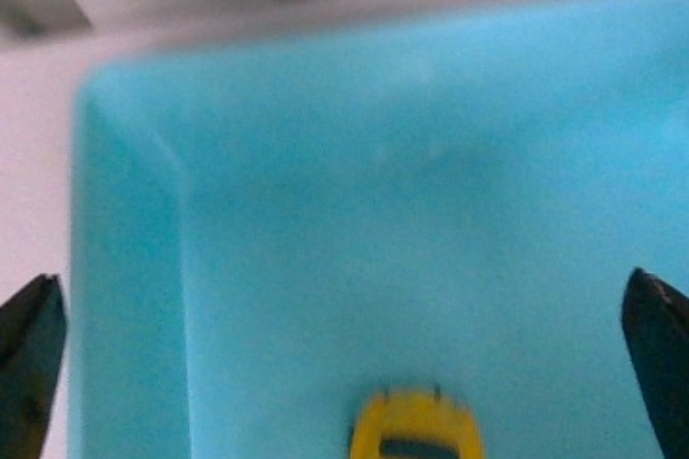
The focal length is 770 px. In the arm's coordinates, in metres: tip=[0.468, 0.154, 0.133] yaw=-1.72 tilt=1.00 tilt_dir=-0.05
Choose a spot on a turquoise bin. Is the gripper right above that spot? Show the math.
Turquoise bin: pixel (326, 218)
Where the gripper would land: (356, 420)
Error right in the image: about -0.010 m
Error up in the image: about 0.081 m
Image right, in the arm's axes = (cos(yaw), sin(yaw)) = (cos(-1.72), sin(-1.72)) = (-0.149, -0.989)
Image up, in the arm's axes = (-sin(yaw), cos(yaw)) = (0.989, -0.149)
Move = error right * image right + error up * image up = -0.010 * (-0.149, -0.989) + 0.081 * (0.989, -0.149) = (0.082, -0.002) m
Goal = tip + move = (0.468, 0.154) + (0.082, -0.002) = (0.550, 0.152) m
Length of the move = sqrt(0.082^2 + (-0.002)^2) = 0.082 m
Lined up (within 0.02 m)? 0.082 >= 0.02, so no
